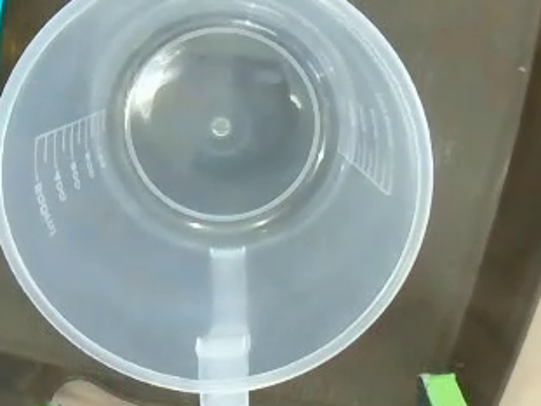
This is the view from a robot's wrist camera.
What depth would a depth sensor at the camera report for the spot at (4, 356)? 25.9 centimetres.
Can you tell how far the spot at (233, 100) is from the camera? 22.9 centimetres.
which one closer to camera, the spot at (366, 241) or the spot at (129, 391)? The spot at (366, 241).
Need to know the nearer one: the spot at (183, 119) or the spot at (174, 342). The spot at (174, 342).
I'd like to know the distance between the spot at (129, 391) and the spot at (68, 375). 2.8 centimetres.
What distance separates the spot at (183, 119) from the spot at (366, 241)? 9.8 centimetres.
